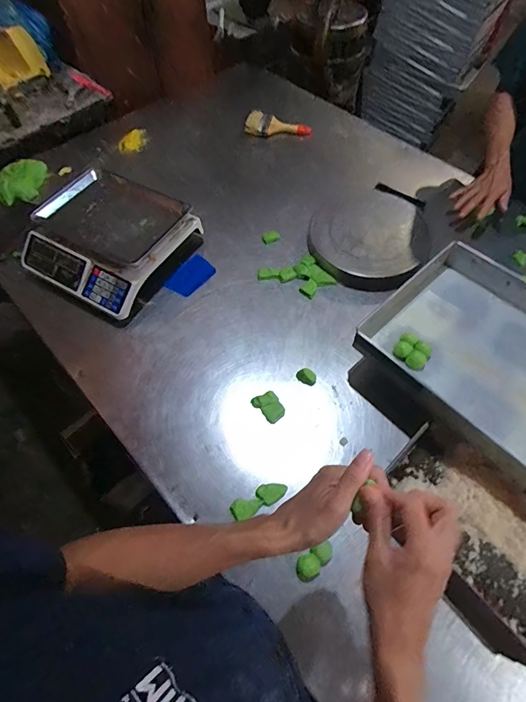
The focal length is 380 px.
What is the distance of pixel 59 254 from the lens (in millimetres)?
917

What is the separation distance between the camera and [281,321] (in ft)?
2.927

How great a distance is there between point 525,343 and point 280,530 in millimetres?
665

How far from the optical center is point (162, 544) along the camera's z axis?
1.328ft

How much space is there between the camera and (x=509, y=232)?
1005 mm

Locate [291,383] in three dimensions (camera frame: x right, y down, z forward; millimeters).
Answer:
(61, 70, 812)

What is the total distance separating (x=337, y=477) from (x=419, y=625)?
13.5 cm

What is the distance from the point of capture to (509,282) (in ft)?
2.623

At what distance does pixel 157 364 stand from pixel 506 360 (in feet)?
2.410

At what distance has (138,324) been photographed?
904mm

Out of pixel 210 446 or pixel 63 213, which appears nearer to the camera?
pixel 210 446

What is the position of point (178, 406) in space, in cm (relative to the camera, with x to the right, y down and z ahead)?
(-18.1, 11.9, 81.3)

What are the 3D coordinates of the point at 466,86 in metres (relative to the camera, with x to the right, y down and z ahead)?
(1.069, -1.390, 1.998)

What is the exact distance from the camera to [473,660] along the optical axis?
1.908 ft

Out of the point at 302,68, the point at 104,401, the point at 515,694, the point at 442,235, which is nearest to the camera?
the point at 515,694

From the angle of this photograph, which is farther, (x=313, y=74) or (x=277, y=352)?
(x=313, y=74)

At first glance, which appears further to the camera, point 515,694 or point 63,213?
point 63,213

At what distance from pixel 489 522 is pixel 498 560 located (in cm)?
5.8

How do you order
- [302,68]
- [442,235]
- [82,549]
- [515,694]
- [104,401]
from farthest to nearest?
[302,68]
[442,235]
[104,401]
[515,694]
[82,549]

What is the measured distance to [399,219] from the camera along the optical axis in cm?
97.9

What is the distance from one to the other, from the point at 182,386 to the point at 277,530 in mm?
497

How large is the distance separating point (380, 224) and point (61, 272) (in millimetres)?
805

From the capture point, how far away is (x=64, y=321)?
962 millimetres
